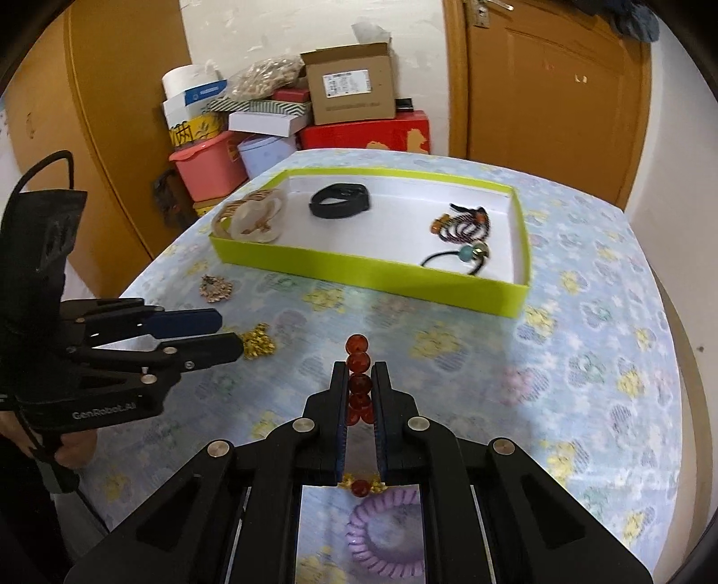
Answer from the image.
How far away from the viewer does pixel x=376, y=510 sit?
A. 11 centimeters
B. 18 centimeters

A.

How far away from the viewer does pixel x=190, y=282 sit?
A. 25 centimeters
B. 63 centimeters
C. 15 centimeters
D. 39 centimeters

A.

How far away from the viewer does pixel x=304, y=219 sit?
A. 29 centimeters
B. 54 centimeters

A.

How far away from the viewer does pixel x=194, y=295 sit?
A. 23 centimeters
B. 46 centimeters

A.

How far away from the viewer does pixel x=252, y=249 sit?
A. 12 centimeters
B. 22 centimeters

B.

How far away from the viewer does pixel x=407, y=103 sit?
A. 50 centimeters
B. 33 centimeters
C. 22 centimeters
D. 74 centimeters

D.

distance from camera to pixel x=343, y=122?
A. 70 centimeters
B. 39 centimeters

A.

